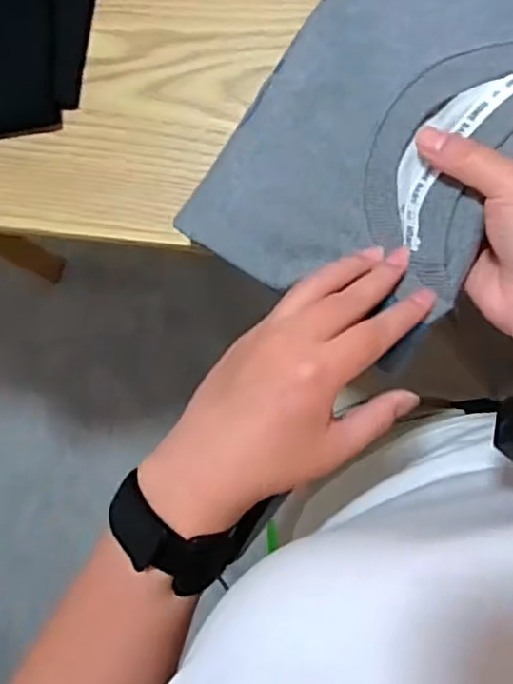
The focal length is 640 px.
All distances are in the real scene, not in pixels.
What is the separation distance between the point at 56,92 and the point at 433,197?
0.247m

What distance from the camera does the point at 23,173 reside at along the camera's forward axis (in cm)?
41.8

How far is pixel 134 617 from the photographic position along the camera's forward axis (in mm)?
318

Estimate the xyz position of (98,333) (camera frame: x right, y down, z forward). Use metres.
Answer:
(-0.280, -0.018, 1.195)

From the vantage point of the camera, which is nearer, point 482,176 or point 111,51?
point 482,176

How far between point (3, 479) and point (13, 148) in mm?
948

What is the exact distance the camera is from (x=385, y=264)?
33.2cm

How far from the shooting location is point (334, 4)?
33.5 cm

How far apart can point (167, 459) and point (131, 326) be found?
88.2cm

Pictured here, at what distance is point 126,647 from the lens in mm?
316

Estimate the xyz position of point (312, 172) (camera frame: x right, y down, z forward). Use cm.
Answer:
(3.1, -9.2, 34.1)

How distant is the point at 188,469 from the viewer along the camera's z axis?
1.044ft

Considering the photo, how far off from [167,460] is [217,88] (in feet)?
0.747

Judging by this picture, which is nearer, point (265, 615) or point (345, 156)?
point (265, 615)

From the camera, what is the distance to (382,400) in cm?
32.5

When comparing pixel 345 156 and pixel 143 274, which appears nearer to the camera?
pixel 345 156

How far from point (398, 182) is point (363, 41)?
0.075 m

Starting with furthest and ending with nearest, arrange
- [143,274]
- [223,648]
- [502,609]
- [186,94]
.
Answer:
[143,274], [186,94], [223,648], [502,609]

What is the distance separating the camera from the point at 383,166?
1.077 ft

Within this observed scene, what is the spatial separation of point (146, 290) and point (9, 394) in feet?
1.049

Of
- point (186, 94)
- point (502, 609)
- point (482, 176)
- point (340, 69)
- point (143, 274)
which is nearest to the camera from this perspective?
point (502, 609)

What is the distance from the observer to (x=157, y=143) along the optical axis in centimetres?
40.1

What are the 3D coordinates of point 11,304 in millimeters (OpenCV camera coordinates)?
(-439, -70, 1220)
